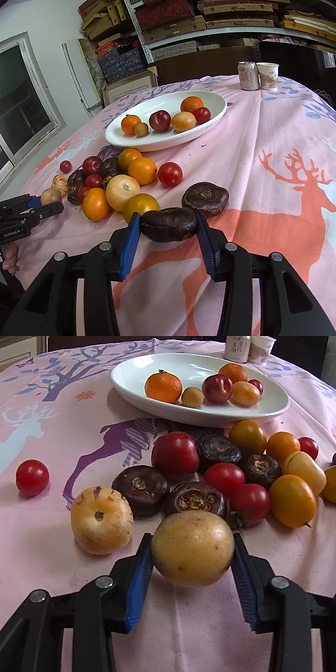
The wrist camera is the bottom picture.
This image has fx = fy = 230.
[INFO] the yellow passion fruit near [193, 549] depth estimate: 4 in
